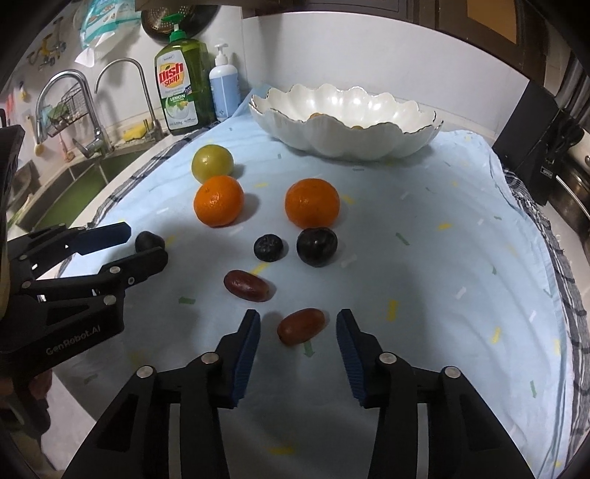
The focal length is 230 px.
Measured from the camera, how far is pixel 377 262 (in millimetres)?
161

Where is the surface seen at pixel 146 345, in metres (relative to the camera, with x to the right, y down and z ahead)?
(-0.101, 0.061, 0.118)

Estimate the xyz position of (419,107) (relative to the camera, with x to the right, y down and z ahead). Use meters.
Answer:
(0.258, -0.309, 0.358)

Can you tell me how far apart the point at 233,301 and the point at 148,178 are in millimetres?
253

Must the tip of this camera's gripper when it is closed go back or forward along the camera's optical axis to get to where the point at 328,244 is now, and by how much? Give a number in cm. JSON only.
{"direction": "forward", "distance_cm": 2.1}

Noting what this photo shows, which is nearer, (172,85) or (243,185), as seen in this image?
(243,185)

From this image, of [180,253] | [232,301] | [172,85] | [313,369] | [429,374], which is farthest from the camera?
[172,85]

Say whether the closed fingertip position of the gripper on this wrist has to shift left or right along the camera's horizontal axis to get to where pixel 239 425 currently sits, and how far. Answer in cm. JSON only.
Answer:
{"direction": "left", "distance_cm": 3.2}

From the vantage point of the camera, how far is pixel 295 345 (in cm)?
12.4

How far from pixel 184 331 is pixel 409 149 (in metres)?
0.283

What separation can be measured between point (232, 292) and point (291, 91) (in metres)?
0.385

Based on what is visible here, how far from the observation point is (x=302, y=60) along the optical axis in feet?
1.114

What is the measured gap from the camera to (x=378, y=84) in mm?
349

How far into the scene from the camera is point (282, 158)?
0.269 metres

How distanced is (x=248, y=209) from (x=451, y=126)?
466 millimetres

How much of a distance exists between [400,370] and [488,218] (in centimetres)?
24.0

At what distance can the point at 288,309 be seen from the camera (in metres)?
0.140

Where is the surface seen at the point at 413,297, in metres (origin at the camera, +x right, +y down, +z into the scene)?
(0.080, 0.030, 0.141)

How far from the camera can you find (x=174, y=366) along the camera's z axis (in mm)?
111

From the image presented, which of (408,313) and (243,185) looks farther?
(243,185)

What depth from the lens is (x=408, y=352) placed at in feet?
0.384

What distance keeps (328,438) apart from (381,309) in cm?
8.6

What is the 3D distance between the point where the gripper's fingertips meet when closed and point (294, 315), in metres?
0.003

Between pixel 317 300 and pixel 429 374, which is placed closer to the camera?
pixel 429 374

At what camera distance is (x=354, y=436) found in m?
0.087

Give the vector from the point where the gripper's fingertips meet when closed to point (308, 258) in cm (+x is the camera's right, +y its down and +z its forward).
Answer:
(0.6, -3.3, 2.6)

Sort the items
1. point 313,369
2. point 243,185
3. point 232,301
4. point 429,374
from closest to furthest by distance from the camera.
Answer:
point 429,374 → point 313,369 → point 232,301 → point 243,185
